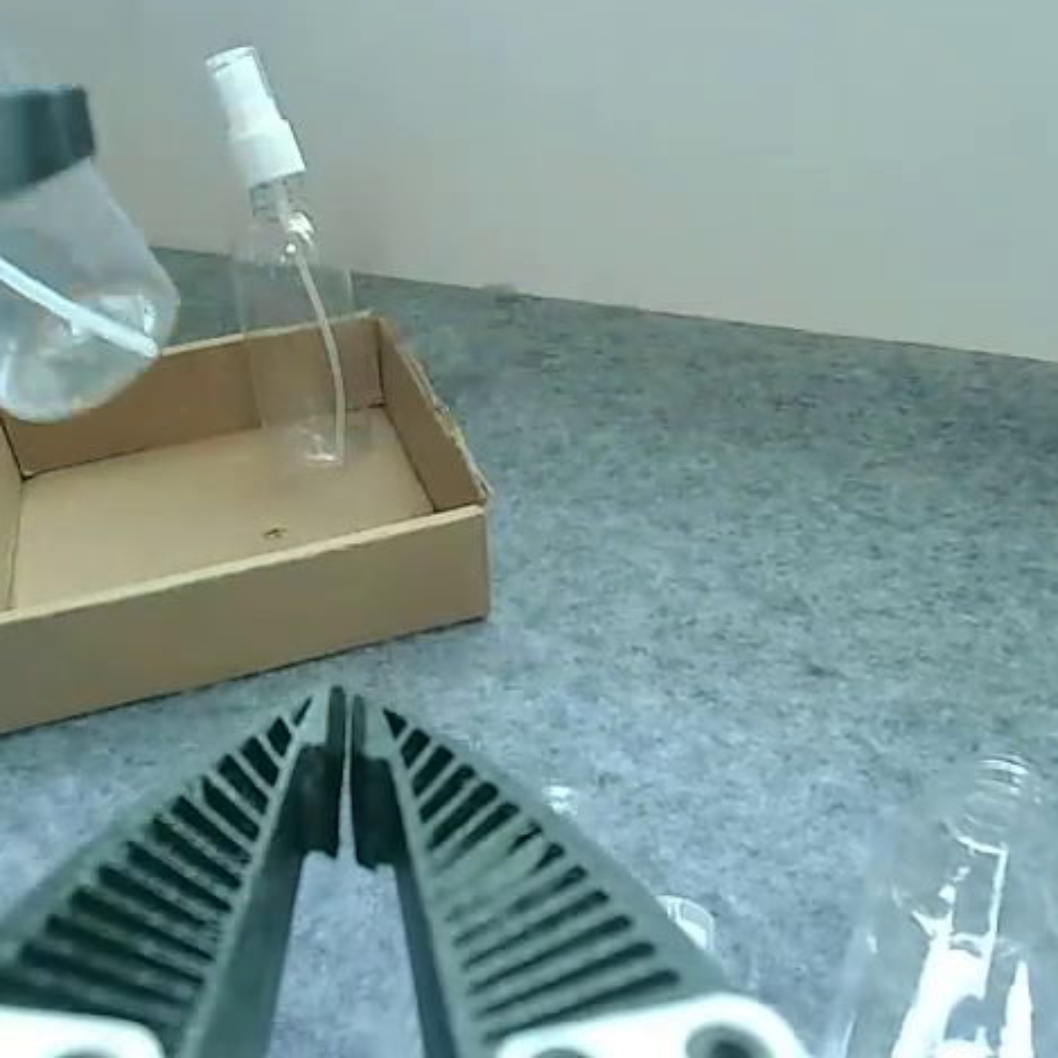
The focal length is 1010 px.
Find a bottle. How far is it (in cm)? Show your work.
Position in the image: (289, 289)
Edge pixels: (268, 80), (315, 466)
Size in the image = sqrt((315 - 268)^2 + (466 - 80)^2) = 389 px
Physical size ≈ 13.5 cm
Depth = focal length * physical size / size in the image = 1010 * 13.5 / 389 = 35.1 cm
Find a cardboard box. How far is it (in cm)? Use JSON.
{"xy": [138, 556], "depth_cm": 35.1}
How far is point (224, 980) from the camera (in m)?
0.08
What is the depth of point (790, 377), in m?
0.41
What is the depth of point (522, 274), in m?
0.50
